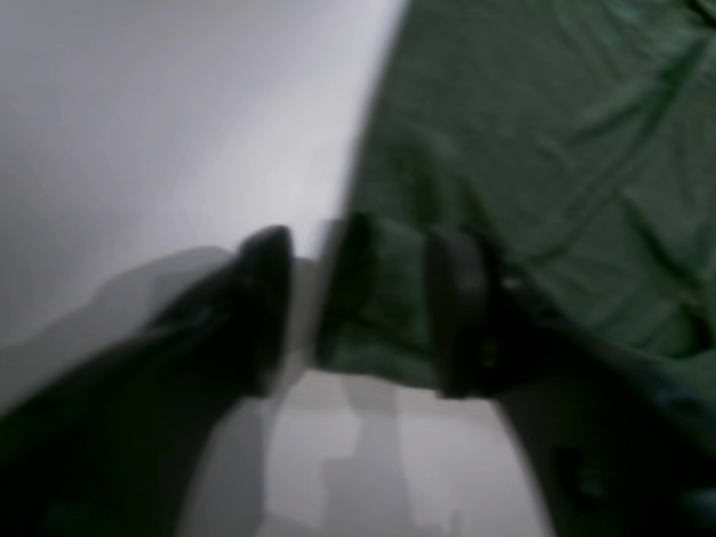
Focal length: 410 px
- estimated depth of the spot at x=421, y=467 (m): 0.169
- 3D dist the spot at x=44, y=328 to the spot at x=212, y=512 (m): 0.078
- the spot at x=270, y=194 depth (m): 0.145
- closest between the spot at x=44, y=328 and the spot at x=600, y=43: spot at x=44, y=328
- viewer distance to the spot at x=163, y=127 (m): 0.131
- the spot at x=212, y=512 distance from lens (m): 0.133
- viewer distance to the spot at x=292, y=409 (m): 0.146
